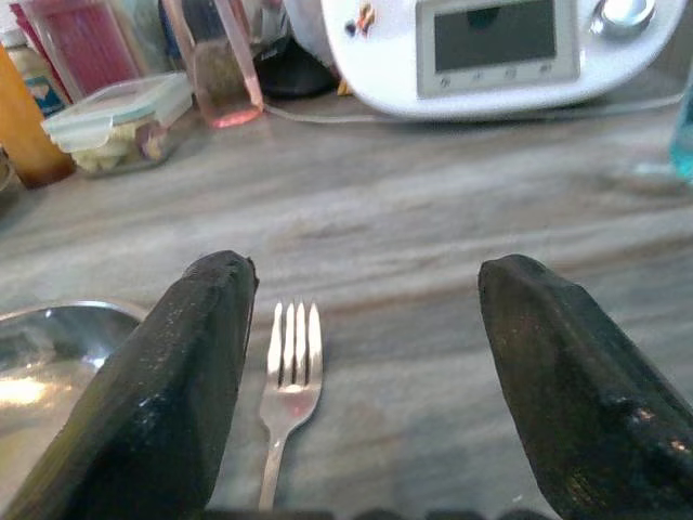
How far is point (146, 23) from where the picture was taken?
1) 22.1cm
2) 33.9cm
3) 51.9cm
3)
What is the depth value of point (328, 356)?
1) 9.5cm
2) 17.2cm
2)
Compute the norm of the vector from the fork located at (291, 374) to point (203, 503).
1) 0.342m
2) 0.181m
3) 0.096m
3)
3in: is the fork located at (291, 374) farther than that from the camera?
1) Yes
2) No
1)
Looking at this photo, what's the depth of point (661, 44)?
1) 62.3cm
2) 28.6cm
2)
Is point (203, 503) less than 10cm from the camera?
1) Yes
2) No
1)
